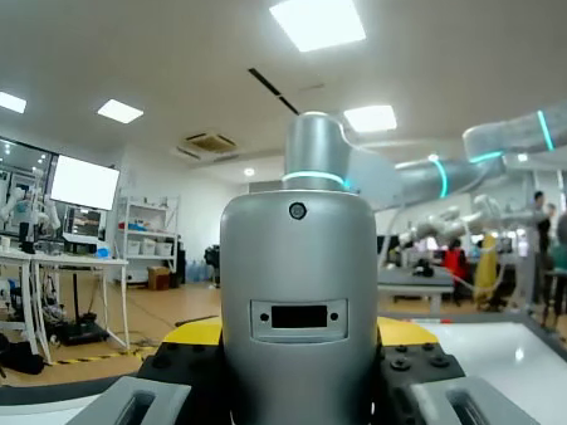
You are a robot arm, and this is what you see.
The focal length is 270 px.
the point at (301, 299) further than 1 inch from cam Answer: Yes
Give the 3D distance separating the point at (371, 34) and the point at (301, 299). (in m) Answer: 2.423
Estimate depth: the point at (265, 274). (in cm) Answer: 7.2
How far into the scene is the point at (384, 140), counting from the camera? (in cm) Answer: 379.1
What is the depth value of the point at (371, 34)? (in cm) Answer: 180.2
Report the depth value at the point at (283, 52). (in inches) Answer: 85.0
